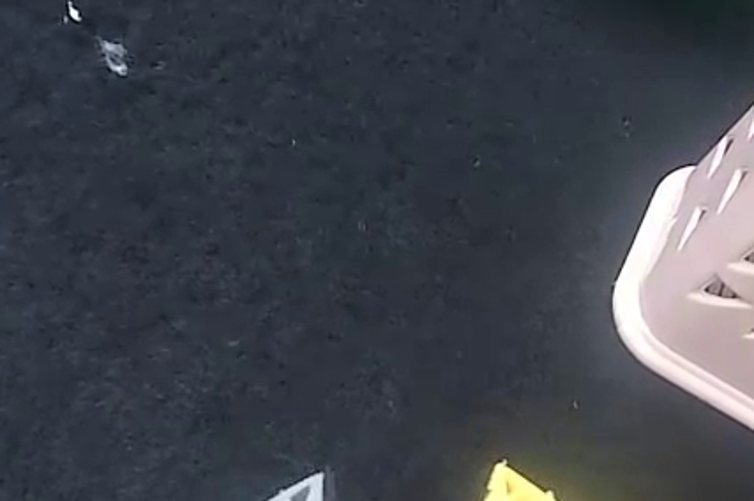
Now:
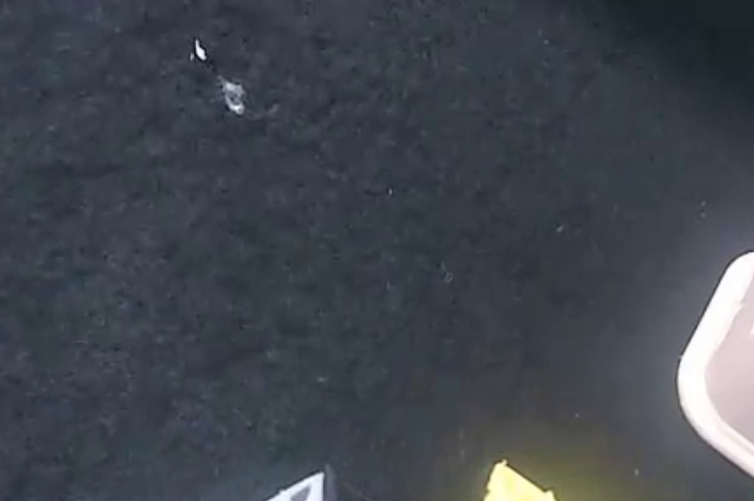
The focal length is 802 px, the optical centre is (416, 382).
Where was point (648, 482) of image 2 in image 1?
[588, 414]
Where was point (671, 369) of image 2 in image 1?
[606, 297]
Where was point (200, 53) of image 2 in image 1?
[74, 15]
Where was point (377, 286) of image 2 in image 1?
[286, 241]
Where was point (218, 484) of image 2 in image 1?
[131, 462]
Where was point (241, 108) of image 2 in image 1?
[123, 68]
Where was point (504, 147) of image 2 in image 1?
[411, 83]
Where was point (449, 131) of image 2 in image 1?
[351, 72]
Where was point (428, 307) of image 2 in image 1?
[343, 258]
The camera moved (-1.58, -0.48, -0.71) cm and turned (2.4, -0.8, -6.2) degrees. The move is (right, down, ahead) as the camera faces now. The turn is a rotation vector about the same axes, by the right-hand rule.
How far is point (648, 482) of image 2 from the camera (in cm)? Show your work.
Match in image 1: (588, 414)
Lens distortion: small
Corrected for the turn = (588, 414) rotated by (-2.4, 0.8, 6.2) degrees = (594, 467)
Shift in x = 594 − 648 = -54 px
Pixels from centre = 594 − 416 = 178 px
Depth = (focal length × move right − pixels from centre × move ahead) / shift = (802 × (-1.58) − 178 × (-0.71)) / (-54) = (-1267.16 − (-126.38)) / (-54) = -1140.78 / (-54) = 21.1 cm
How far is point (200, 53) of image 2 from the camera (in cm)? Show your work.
Match in image 1: (74, 15)
Lens distortion: small
Corrected for the turn = (74, 15) rotated by (-2.4, 0.8, 6.2) degrees = (132, 24)
Shift in x = 132 − 200 = -68 px
Pixels from centre = 132 − 416 = -284 px
Depth = (focal length × move right − pixels from centre × move ahead) / shift = (802 × (-1.58) − (-284) × (-0.71)) / (-68) = (-1267.16 − 201.64) / (-68) = -1468.8 / (-68) = 21.6 cm
